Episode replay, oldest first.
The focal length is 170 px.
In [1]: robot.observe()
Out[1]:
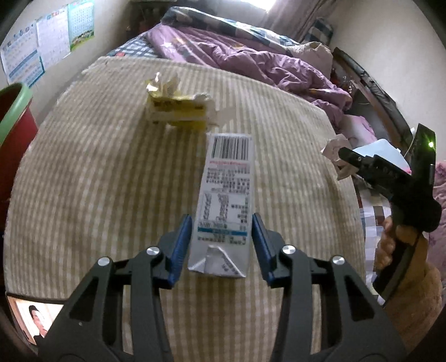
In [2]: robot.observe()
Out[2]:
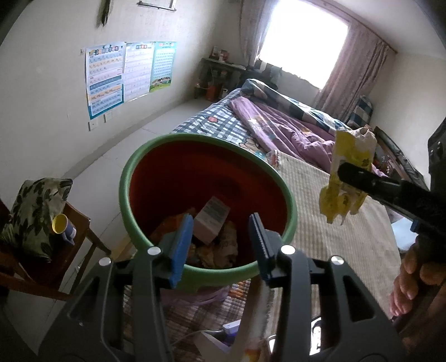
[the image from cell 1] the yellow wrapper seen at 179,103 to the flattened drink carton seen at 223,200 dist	4.5 inches
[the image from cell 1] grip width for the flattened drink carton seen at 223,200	1.5 inches
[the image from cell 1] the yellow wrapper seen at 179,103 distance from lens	6.5 inches
